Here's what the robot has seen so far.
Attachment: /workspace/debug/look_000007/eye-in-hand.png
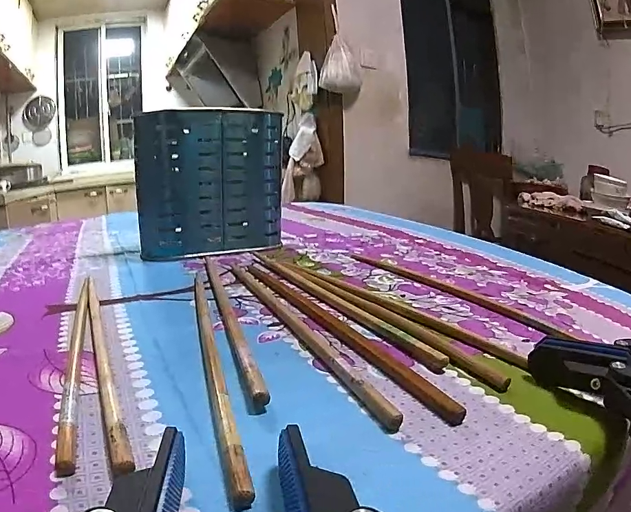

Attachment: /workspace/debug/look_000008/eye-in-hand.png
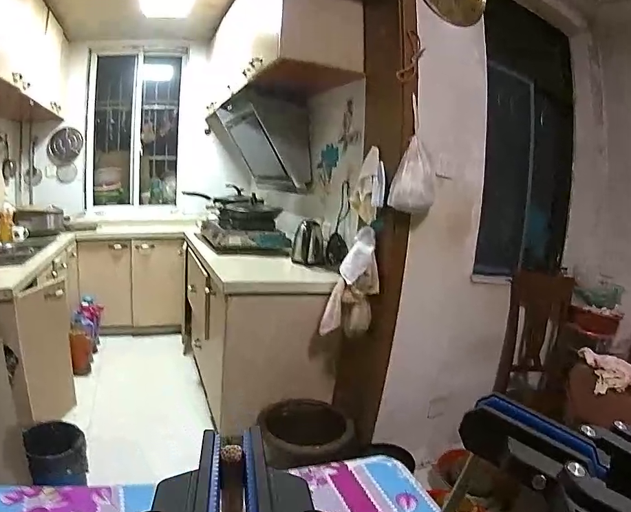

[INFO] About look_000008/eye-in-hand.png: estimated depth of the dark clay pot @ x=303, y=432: 65.4 in
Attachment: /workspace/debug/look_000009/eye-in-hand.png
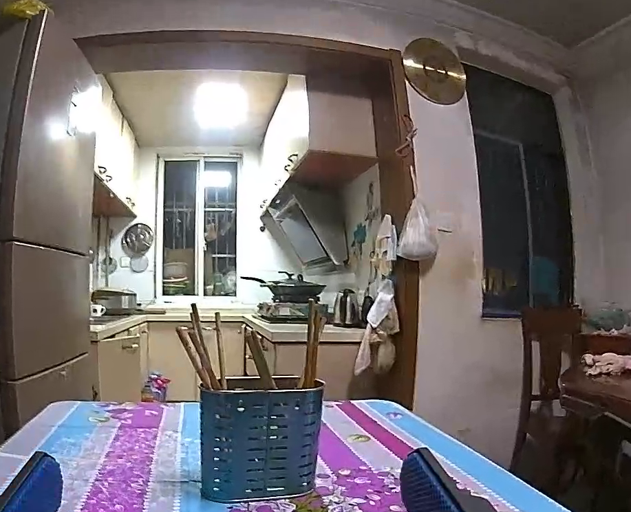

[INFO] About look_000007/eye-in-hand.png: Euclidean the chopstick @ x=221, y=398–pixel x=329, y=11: 71.6 in
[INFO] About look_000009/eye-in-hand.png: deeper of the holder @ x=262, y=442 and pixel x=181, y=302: pixel x=181, y=302
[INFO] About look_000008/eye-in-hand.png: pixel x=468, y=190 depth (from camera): 61.5 in
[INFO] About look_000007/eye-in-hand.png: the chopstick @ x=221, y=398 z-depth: 5.8 in
